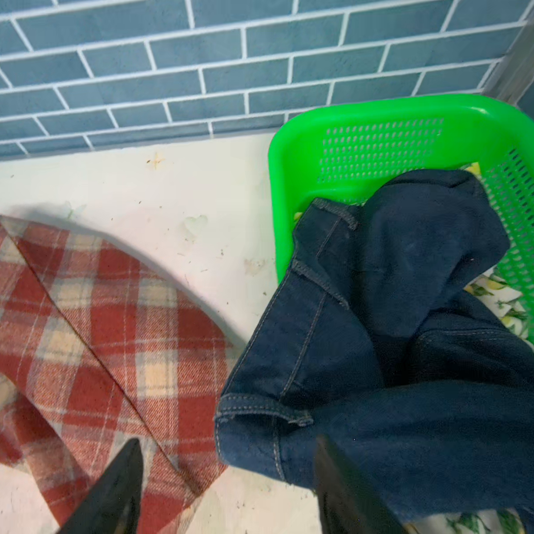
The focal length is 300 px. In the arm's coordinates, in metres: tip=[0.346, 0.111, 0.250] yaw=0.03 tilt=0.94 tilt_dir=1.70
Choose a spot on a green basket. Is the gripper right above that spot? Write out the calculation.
Green basket: pixel (390, 110)
Where the gripper would land: (241, 444)
Offset right in the image ≈ 0.175 m
Offset up in the image ≈ 0.311 m
Image right, in the arm's axes = (cos(yaw), sin(yaw)) = (cos(0.03), sin(0.03)) = (1.000, 0.030)
Image up, in the arm's axes = (-sin(yaw), cos(yaw)) = (-0.030, 1.000)
Move = offset right * image right + offset up * image up = 0.175 * (1.000, 0.030) + 0.311 * (-0.030, 1.000) = (0.166, 0.316) m
Target = tip + move = (0.346, 0.111) + (0.166, 0.316) = (0.512, 0.427) m
Distance to move = sqrt(0.166^2 + 0.316^2) = 0.357 m
Lined up (within 0.02 m)? 0.357 >= 0.02, so no
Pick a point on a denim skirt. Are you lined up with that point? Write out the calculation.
Denim skirt: pixel (390, 346)
Where the gripper would land: (241, 444)
Offset right in the image ≈ 0.129 m
Offset up in the image ≈ 0.070 m
Image right, in the arm's axes = (cos(yaw), sin(yaw)) = (cos(0.03), sin(0.03)) = (1.000, 0.030)
Image up, in the arm's axes = (-sin(yaw), cos(yaw)) = (-0.030, 1.000)
Move = offset right * image right + offset up * image up = 0.129 * (1.000, 0.030) + 0.070 * (-0.030, 1.000) = (0.127, 0.074) m
Target = tip + move = (0.346, 0.111) + (0.127, 0.074) = (0.473, 0.185) m
Distance to move = sqrt(0.127^2 + 0.074^2) = 0.147 m
Lined up (within 0.02 m)? 0.147 >= 0.02, so no
